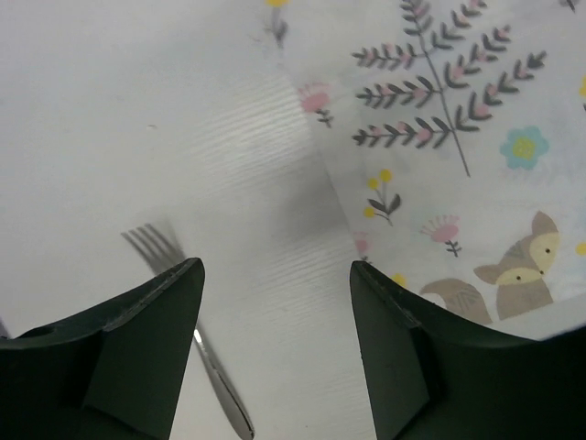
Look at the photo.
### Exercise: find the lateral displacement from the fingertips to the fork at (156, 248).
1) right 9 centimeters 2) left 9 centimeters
2) left 9 centimeters

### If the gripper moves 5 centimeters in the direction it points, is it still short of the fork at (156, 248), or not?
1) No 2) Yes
2) Yes

